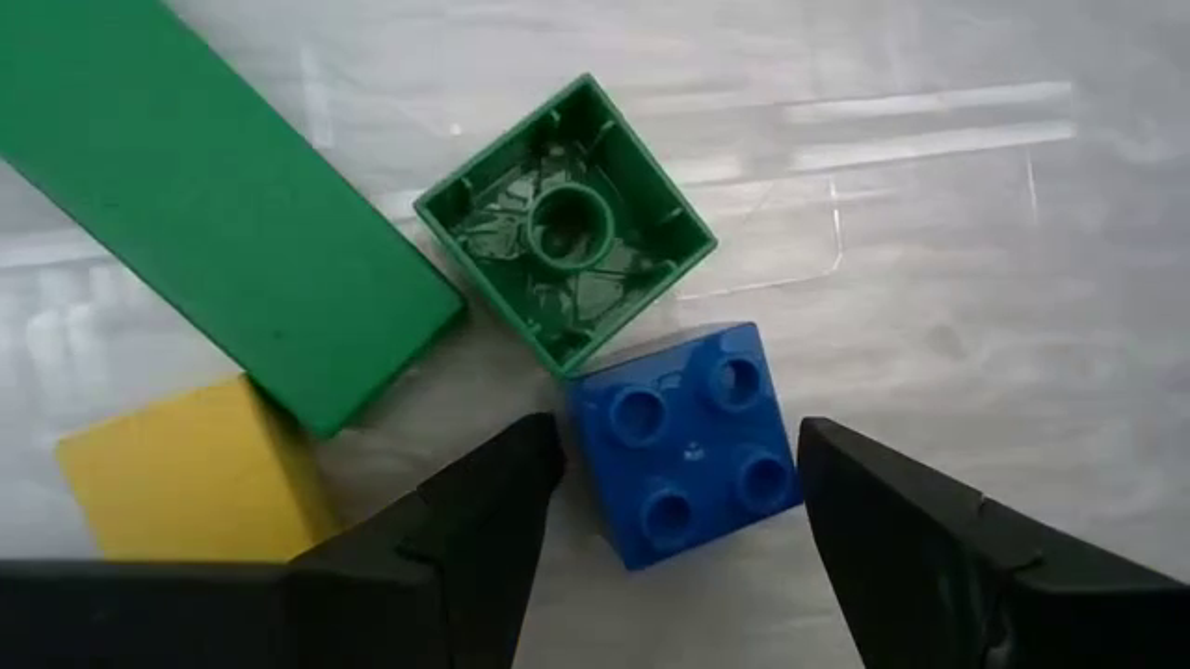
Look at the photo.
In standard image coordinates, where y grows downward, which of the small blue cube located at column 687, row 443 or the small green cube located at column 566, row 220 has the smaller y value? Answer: the small green cube
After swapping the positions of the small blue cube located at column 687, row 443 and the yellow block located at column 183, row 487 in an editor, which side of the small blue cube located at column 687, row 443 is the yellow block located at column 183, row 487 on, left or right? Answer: right
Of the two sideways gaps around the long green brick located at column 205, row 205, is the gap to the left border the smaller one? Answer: yes
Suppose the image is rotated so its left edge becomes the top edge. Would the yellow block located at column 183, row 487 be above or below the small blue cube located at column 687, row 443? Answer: above
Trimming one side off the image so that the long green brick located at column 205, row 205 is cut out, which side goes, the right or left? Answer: left
